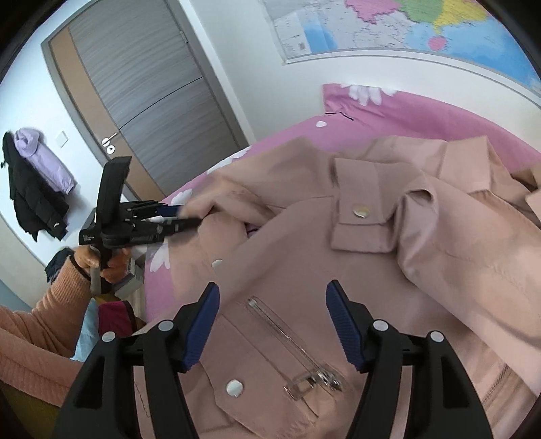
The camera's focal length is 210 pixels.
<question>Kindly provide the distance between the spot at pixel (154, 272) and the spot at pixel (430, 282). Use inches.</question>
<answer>about 13.7 in</answer>
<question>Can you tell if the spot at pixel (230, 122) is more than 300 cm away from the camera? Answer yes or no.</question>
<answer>no</answer>
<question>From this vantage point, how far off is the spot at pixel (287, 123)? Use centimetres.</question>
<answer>about 81.3 cm</answer>
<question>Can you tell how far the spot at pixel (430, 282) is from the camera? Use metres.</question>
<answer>about 0.123 m</answer>
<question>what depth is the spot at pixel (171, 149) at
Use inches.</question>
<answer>about 46.6 in</answer>
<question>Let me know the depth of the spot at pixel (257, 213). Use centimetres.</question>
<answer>about 25.5 cm</answer>
